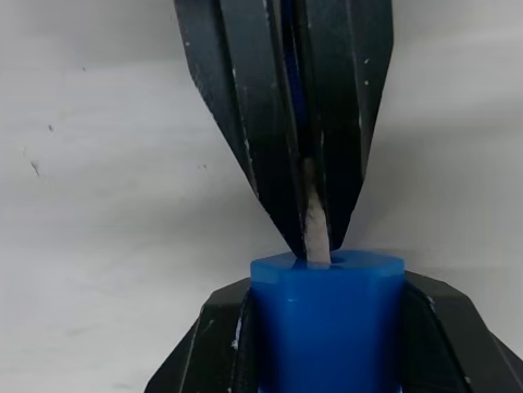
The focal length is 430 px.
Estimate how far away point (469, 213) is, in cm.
9.8
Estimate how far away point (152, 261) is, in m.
0.105
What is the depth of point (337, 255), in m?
0.092
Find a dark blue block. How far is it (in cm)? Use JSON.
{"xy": [326, 334], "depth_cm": 7.6}
